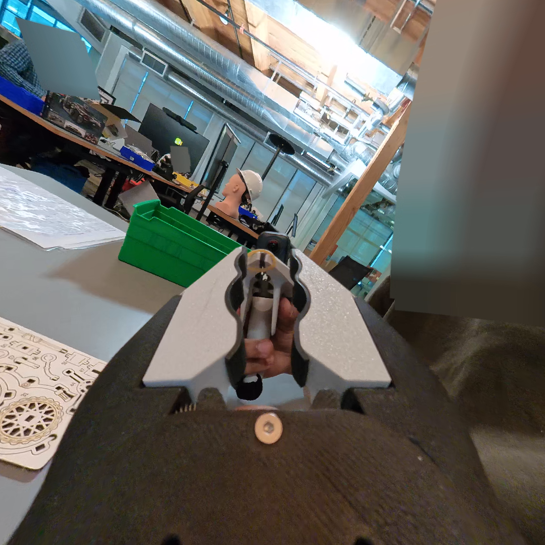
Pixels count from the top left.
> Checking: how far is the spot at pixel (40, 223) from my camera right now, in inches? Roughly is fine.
15 inches.
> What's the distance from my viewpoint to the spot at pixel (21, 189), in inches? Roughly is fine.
The spot at pixel (21, 189) sits about 17 inches away.
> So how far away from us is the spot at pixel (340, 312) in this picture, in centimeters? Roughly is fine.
9 centimeters from the camera.
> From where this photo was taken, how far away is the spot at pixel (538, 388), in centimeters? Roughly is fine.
It's roughly 14 centimeters from the lens.
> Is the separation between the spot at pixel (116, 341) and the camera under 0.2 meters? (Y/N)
N
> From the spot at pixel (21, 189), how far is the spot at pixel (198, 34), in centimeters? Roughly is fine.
About 530 centimeters apart.
